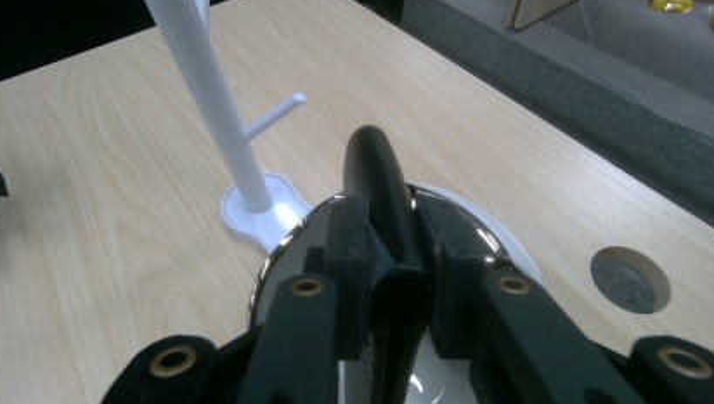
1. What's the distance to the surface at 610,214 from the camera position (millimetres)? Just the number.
282
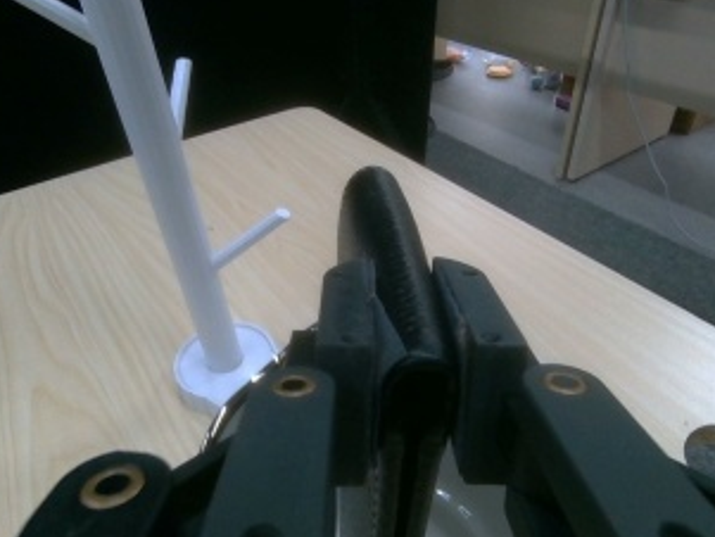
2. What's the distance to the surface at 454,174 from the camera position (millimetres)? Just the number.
1754
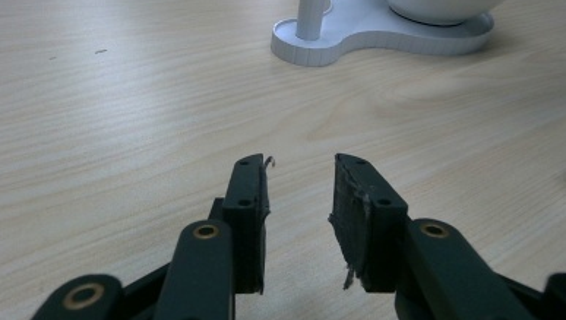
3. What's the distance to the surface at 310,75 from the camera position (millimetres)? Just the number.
240
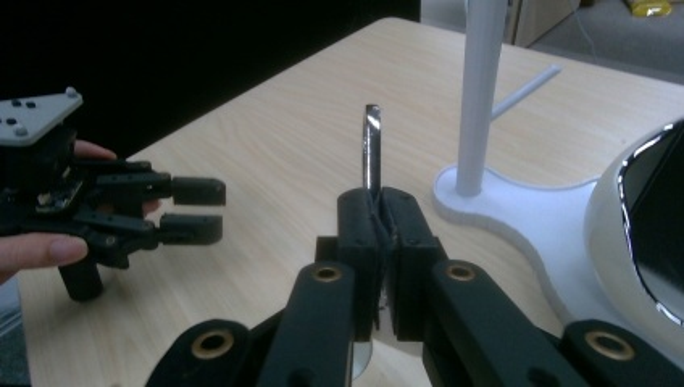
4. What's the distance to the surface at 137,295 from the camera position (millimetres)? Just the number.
288
